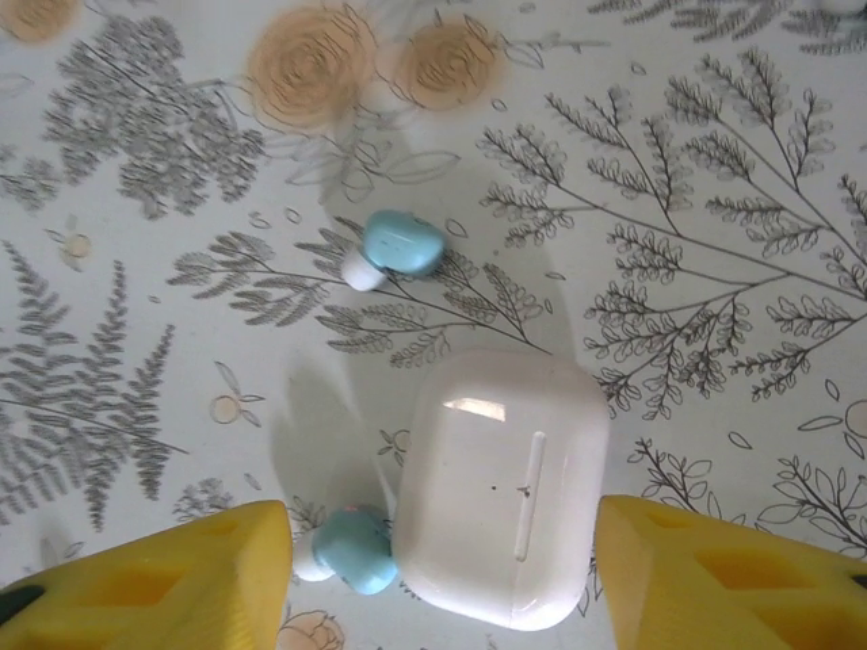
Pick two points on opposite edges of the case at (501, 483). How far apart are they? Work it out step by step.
True size ≈ 5.9 cm
Edges: (477, 619), (524, 355)
Size in the image = √((524 - 477)² + (619 - 355)²) = 268 px
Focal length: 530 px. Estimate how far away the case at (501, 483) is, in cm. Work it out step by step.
Distance from the camera = focal length · true size / size in the image = 530 · 5.9 / 268 = 11.7 cm
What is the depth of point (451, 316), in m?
0.140
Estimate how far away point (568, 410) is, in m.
0.114
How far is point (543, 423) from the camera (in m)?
0.115
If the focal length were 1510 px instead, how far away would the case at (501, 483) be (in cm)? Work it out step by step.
Distance from the camera = focal length · true size / size in the image = 1510 · 5.9 / 268 = 33.2 cm
